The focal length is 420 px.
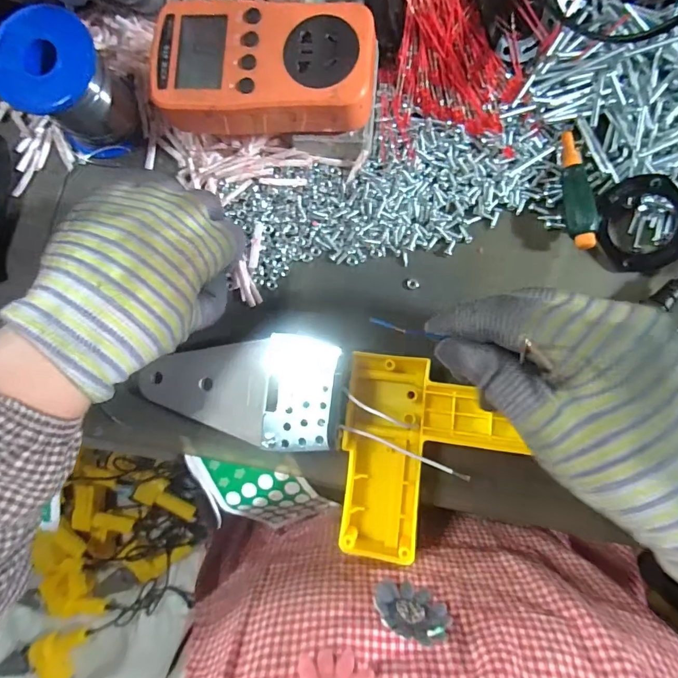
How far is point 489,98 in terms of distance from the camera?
25.9 centimetres

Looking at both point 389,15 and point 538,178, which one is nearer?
point 389,15

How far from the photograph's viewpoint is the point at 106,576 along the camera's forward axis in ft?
3.49

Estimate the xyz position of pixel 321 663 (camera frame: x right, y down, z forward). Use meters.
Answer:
(-0.008, 0.137, 0.184)

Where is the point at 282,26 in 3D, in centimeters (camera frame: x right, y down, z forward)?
(-3.1, -17.0, 21.8)

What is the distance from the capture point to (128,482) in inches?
39.31

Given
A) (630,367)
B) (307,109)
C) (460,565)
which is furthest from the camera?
(460,565)

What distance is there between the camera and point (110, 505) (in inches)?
42.59

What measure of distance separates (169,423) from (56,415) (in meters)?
0.09

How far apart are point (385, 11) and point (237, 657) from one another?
352mm

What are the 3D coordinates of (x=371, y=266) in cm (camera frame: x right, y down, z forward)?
(2.1, -5.0, 27.9)

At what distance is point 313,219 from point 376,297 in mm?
67

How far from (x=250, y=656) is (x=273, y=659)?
0.037ft

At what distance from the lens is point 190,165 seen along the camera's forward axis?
0.28 metres

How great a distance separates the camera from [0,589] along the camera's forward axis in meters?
0.22

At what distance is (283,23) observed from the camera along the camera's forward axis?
21.8 centimetres

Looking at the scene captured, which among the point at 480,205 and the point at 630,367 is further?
the point at 480,205

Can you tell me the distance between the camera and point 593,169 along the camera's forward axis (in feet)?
0.88

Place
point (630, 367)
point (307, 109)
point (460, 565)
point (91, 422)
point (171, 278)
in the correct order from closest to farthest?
point (630, 367) → point (171, 278) → point (307, 109) → point (460, 565) → point (91, 422)

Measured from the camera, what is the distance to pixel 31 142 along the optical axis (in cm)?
28.9

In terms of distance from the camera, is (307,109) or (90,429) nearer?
(307,109)

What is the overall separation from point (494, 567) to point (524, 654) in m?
0.06

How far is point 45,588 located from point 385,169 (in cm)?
127.8
